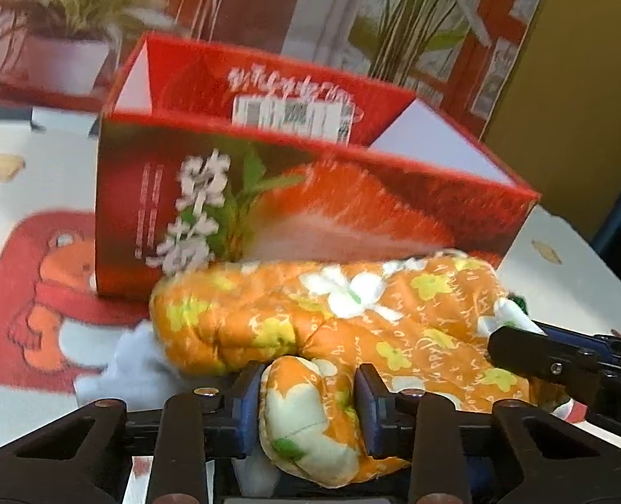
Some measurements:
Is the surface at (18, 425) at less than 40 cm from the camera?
Yes.
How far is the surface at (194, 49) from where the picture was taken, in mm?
372 mm.
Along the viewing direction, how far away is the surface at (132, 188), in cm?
22.3 cm.
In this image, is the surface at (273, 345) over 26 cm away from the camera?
No.
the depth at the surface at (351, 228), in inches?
10.7 in.
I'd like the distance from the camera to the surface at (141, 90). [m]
0.334 m.
